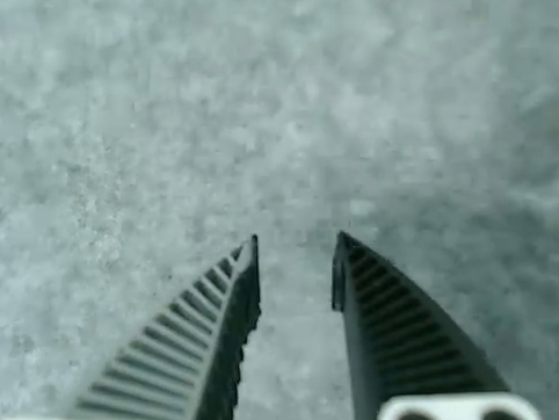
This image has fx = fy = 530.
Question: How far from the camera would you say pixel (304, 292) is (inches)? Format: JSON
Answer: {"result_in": 6.5}

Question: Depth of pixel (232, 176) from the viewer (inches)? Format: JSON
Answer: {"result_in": 7.0}

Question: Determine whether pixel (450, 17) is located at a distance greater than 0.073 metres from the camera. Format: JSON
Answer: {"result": true}

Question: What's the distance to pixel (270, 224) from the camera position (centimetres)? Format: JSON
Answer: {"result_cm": 17.2}

